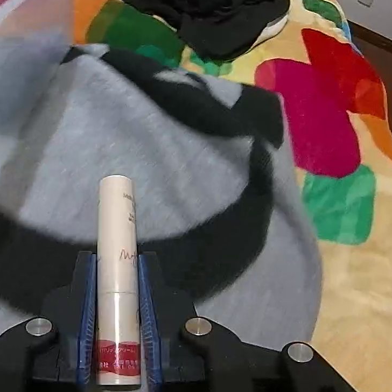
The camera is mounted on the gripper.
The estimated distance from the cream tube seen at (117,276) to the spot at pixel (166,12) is 45.9 cm.
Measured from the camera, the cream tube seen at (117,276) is 10.6 cm away.
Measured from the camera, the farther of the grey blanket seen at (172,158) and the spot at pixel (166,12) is the spot at pixel (166,12).
